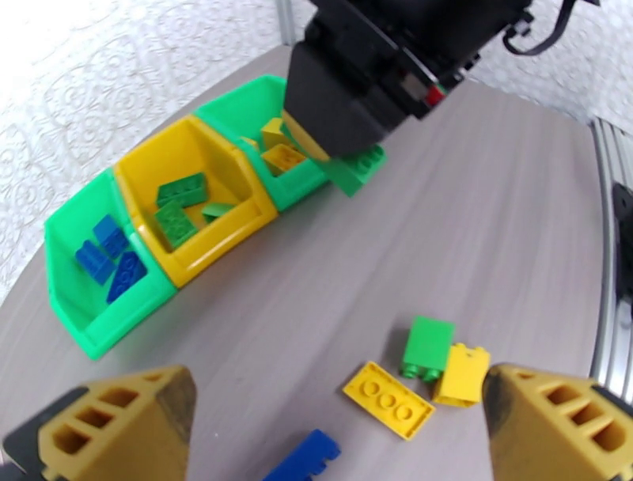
The scene depth at point (153, 202) is 37.7 cm.
Relative to the camera, point (513, 178) sits at a depth of 35.5 cm.
As the crow flies, point (235, 43) to point (513, 178) is 60.9 cm.
In this image, the depth of point (464, 192) is roughly 34.6 cm.
From the look of it, point (193, 231) is 31.0 cm from the camera.
